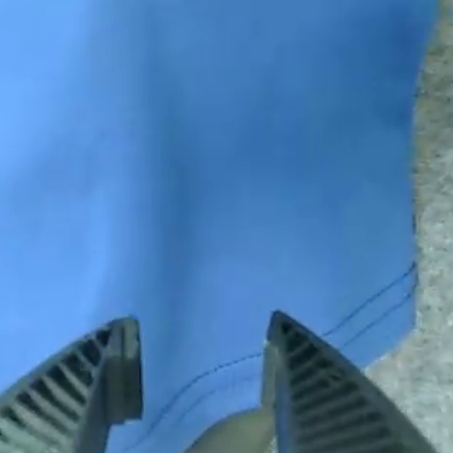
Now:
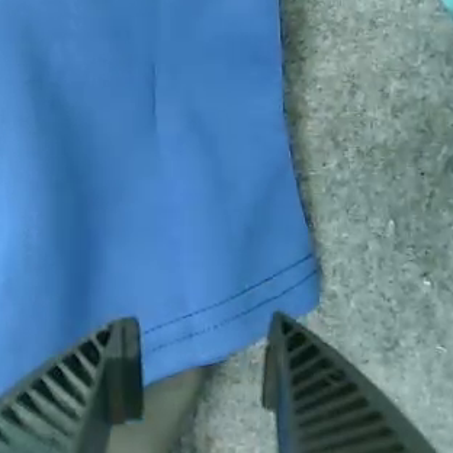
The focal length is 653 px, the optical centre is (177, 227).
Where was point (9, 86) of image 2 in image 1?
[115, 83]
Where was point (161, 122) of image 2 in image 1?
[279, 115]
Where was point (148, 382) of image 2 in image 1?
[229, 413]
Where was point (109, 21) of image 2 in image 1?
out of view
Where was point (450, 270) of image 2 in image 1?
out of view
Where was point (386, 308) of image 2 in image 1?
out of view
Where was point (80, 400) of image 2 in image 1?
on the gripper
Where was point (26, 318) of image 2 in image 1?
hidden
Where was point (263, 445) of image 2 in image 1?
out of view
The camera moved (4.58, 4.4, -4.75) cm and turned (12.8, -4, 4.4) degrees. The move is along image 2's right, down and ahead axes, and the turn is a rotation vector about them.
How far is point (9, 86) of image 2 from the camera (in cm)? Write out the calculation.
Same point in image 1: (115, 83)
Lens distortion: small
With the camera's turn undone = (115, 83) rotated by (-12.8, 4, -4.4) degrees = (157, 235)
Disparity in y = 235 - 86 = 149 px
Pixels from centre = 235 - 227 = 8 px
Depth = (focal length * move down - pixels from centre * move ahead) / disparity = (653 * 4.4 - 8 * (-4.75)) / 149 = (2873.2 - (-38)) / 149 = 2911.2 / 149 = 19.5 cm
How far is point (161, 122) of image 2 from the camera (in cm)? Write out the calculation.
Same point in image 1: (279, 115)
Lens distortion: small
With the camera's turn undone = (279, 115) rotated by (-12.8, 4, -4.4) degrees = (321, 252)
Disparity in x = 321 - 161 = 160 px
Pixels from centre = 321 - 177 = 144 px
Depth = (focal length * move right - pixels from centre * move ahead) / disparity = (653 * 4.58 - 144 * (-4.75)) / 160 = (2990.74 - (-684)) / 160 = 3674.74 / 160 = 23.0 cm
